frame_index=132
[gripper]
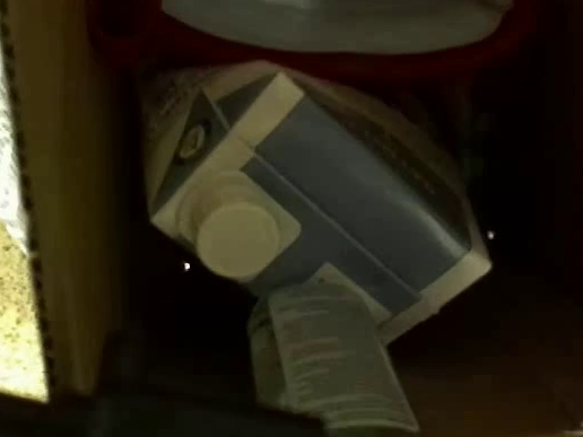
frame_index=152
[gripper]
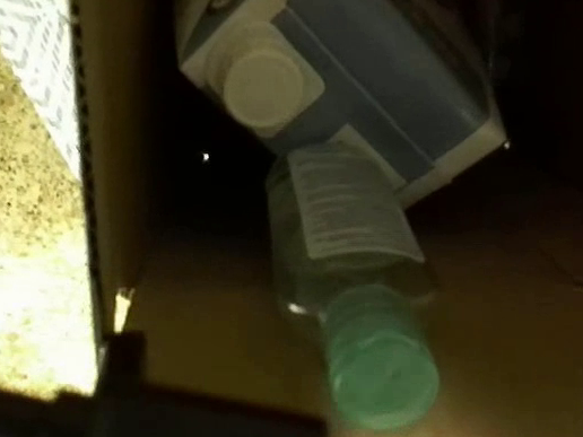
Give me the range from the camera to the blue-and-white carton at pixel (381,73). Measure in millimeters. 260 millimetres
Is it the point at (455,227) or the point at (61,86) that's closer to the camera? the point at (455,227)
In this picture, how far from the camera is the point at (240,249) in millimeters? 266 millimetres
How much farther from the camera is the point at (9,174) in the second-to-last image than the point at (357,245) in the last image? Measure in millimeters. 242 millimetres
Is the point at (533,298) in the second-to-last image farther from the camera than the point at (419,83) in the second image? yep
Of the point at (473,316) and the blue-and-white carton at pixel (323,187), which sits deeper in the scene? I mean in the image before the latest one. the point at (473,316)
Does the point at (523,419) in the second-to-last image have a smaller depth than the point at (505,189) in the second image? yep
